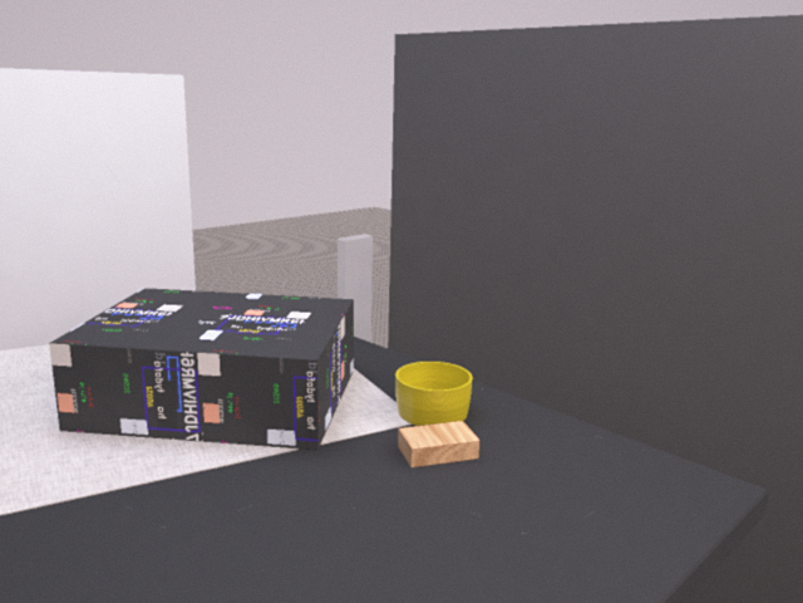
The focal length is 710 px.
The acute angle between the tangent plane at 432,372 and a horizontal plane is 88°.
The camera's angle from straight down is 74°.
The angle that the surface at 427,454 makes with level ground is 90°.
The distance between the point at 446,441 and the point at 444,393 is 7 cm.
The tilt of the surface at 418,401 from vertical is 2°.
